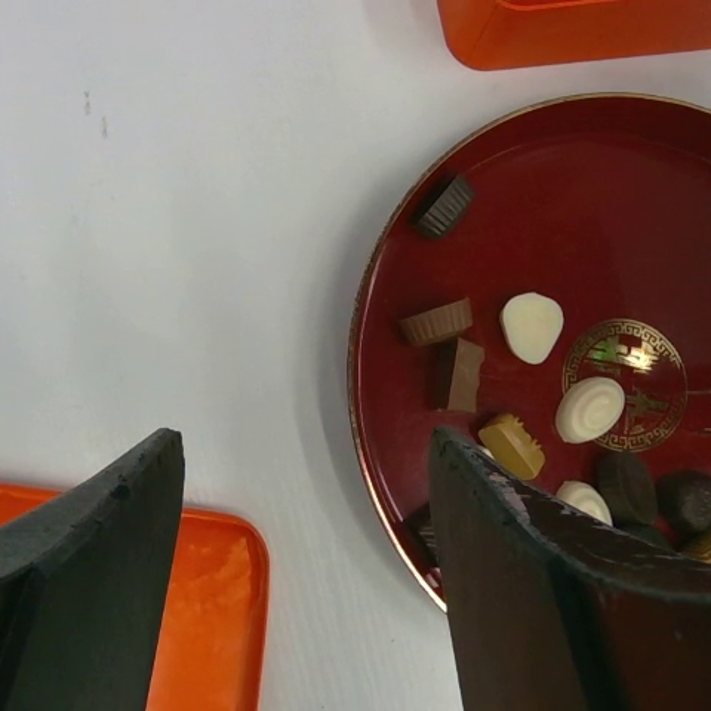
**In top-left-origin pixel coordinates, would checking whether the y of the chocolate at x=627, y=488 exceeds the y of the gold emblem at x=622, y=351 return true?**
yes

**If a printed copy of the photo were rotated by 180 degrees once, where would the gold emblem at x=622, y=351 be, right or left?**
left

